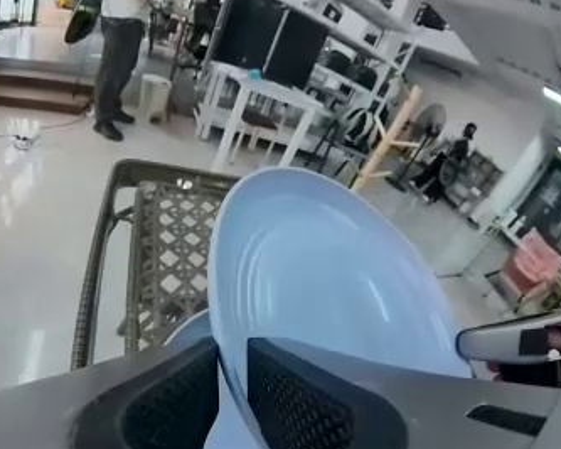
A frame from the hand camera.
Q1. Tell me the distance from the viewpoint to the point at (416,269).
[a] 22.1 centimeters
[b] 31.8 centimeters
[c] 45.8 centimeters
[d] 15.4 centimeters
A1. [a]

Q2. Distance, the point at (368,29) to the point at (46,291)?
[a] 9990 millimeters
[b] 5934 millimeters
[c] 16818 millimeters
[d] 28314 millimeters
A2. [b]

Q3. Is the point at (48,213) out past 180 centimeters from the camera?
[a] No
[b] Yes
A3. [a]

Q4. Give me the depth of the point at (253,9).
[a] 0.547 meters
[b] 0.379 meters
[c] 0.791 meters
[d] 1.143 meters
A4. [d]

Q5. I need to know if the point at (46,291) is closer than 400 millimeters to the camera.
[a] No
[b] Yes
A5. [a]

